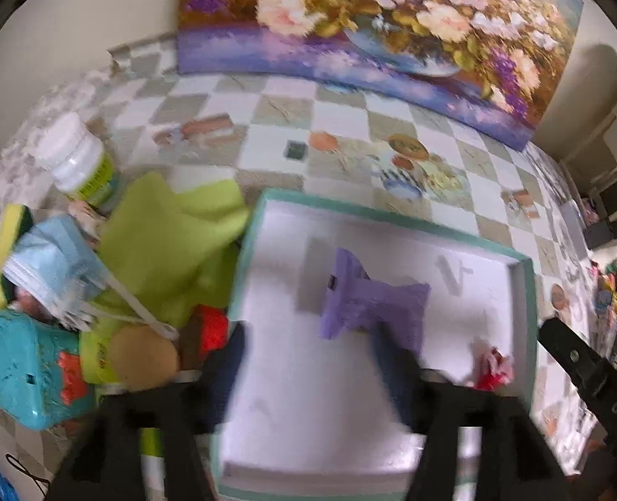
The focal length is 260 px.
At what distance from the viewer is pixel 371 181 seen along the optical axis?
0.802 ft

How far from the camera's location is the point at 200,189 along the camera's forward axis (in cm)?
21.8

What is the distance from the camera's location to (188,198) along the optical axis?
213mm

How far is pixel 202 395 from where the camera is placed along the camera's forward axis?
0.067 meters

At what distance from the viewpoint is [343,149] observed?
0.254 meters

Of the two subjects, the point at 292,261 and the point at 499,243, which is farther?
the point at 499,243

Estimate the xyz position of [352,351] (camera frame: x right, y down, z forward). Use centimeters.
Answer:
(3.3, 7.6, 18.4)

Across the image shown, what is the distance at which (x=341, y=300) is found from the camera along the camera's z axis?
0.163 m

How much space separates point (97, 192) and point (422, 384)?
0.863ft

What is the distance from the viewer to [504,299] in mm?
217

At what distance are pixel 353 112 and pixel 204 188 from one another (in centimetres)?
19.7

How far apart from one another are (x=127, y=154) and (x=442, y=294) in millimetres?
358

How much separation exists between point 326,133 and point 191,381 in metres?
0.261

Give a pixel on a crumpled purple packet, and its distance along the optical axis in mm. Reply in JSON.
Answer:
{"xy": [372, 308], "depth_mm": 163}

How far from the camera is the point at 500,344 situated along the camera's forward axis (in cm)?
19.9

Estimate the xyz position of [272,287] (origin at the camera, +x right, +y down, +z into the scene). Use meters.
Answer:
(-0.027, 0.028, 0.193)

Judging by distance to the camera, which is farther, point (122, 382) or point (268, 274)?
point (268, 274)

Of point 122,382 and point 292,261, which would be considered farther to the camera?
point 292,261
